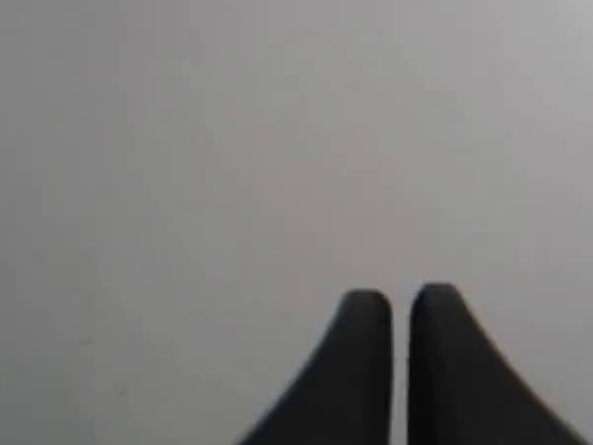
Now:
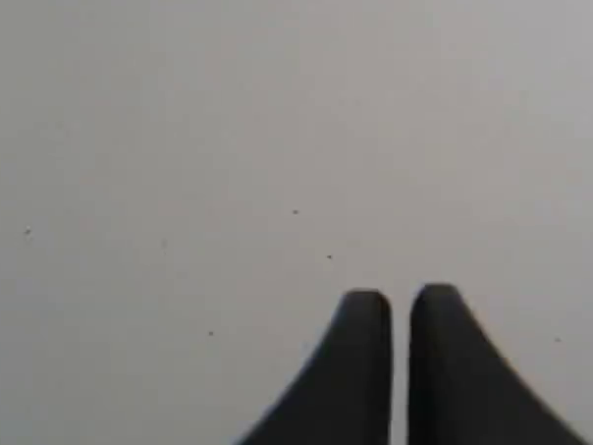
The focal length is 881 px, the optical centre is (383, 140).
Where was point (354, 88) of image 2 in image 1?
[160, 202]
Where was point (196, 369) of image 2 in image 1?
out of view
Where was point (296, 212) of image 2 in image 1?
[87, 338]
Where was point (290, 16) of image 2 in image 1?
[94, 122]
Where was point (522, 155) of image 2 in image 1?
[338, 279]
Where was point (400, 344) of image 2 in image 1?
on the gripper
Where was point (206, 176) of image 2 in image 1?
out of view
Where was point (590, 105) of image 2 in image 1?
[412, 226]
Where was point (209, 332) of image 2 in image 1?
out of view
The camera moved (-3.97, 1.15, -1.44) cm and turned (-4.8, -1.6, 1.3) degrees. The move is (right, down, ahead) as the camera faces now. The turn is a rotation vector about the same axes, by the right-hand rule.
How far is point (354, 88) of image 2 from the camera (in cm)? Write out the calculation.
In image 1: (160, 202)
Lens distortion: small
Corrected for the turn = (160, 202) rotated by (4.8, 1.6, -1.3) degrees = (187, 133)
Shift in x = 187 - 354 = -167 px
Pixels from centre = 187 - 383 = -196 px
Depth = (focal length × move right - pixels from centre × move ahead) / shift = (881 × (-3.97) - (-196) × (-1.44)) / (-167) = (-3497.57 - 282.24) / (-167) = -3779.81 / (-167) = 22.6 cm
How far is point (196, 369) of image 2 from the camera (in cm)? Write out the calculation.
In image 1: out of view, so can't triangulate
Depth by eye ≈ 22.4 cm
